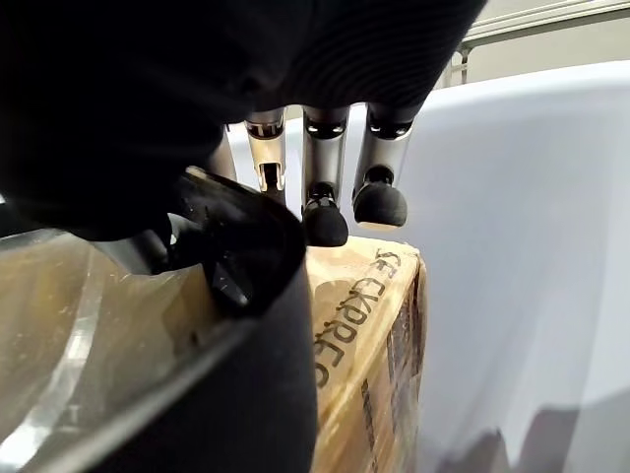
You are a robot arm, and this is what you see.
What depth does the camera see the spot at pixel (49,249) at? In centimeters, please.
About 15.4 centimeters.
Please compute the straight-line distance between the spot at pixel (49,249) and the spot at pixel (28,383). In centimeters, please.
About 6.3 centimeters.
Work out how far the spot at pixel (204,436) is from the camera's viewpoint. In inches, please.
About 2.0 inches.
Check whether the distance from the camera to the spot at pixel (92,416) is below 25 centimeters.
Yes.
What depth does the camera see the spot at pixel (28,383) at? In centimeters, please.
About 12.6 centimeters.
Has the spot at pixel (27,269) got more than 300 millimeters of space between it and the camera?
No.
